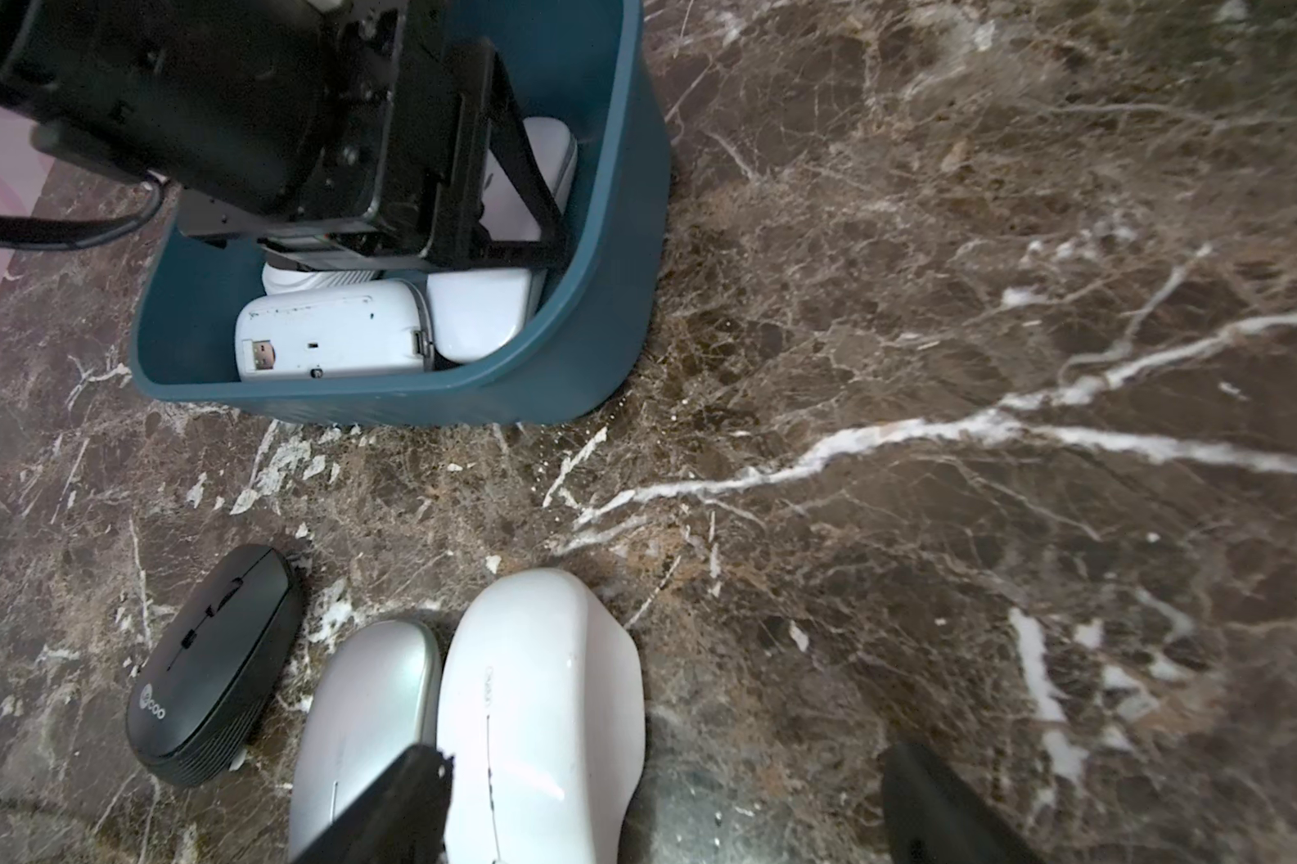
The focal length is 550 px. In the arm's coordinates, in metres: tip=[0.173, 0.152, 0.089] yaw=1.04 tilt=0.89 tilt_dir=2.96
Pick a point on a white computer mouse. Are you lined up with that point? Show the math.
White computer mouse: pixel (539, 698)
Going straight down, the gripper lands at: (765, 736)
Offset right in the image ≈ -0.060 m
Offset up in the image ≈ 0.010 m
Image right, in the arm's axes = (cos(yaw), sin(yaw)) = (cos(1.04), sin(1.04)) = (0.506, 0.862)
Image up, in the arm's axes = (-sin(yaw), cos(yaw)) = (-0.862, 0.506)
Move = offset right × image right + offset up × image up = -0.060 × (0.506, 0.862) + 0.010 × (-0.862, 0.506) = (-0.039, -0.047) m
New position = tip + move = (0.173, 0.152) + (-0.039, -0.047) = (0.134, 0.105) m
Distance to move = √((-0.039)² + (-0.047)²) = 0.061 m
Lined up (within 0.02 m)? 0.061 ≥ 0.02, so no
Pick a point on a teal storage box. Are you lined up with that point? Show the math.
Teal storage box: pixel (560, 20)
Going straight down, the gripper lands at: (765, 736)
Offset right in the image ≈ -0.054 m
Offset up in the image ≈ 0.246 m
Image right, in the arm's axes = (cos(yaw), sin(yaw)) = (cos(1.04), sin(1.04)) = (0.506, 0.862)
Image up, in the arm's axes = (-sin(yaw), cos(yaw)) = (-0.862, 0.506)
Move = offset right × image right + offset up × image up = -0.054 × (0.506, 0.862) + 0.246 × (-0.862, 0.506) = (-0.239, 0.078) m
New position = tip + move = (0.173, 0.152) + (-0.239, 0.078) = (-0.066, 0.230) m
Distance to move = √((-0.239)² + 0.078²) = 0.251 m
Lined up (within 0.02 m)? 0.251 ≥ 0.02, so no
